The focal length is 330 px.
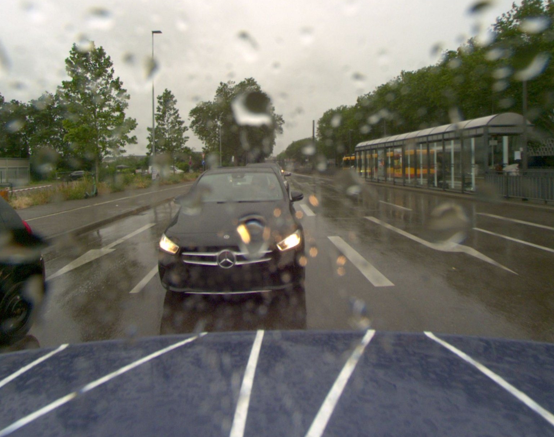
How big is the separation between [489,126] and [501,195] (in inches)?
103

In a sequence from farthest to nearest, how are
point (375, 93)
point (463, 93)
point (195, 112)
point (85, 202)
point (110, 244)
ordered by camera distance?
point (375, 93) > point (195, 112) > point (463, 93) > point (85, 202) > point (110, 244)

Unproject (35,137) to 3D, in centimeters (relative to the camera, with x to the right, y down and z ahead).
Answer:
(-3867, -1277, 4888)

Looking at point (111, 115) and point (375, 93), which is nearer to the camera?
point (111, 115)

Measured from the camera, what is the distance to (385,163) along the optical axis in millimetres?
21814

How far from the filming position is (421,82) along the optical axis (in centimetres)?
4929

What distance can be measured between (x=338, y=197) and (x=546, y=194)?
7471 mm

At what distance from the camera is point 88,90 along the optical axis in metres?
17.2

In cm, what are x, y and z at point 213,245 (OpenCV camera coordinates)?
(-69, 27, 352)

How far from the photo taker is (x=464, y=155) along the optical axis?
13565 millimetres

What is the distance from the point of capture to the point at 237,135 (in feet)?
193

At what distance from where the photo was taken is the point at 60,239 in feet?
24.7

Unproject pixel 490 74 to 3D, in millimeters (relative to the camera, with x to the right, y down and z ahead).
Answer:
(21706, -14667, 32508)

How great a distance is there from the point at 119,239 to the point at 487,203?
38.1 ft

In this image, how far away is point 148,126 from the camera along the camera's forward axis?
94.1ft

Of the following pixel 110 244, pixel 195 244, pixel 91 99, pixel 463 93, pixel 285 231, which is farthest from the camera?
pixel 463 93

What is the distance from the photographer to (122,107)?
18169mm

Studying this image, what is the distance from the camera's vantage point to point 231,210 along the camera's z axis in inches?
191

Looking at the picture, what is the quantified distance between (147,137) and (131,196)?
13.7 m

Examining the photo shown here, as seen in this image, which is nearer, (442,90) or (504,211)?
(504,211)

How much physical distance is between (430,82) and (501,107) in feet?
29.3

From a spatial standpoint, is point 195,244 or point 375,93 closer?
point 195,244

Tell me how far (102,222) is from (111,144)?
31.8 feet
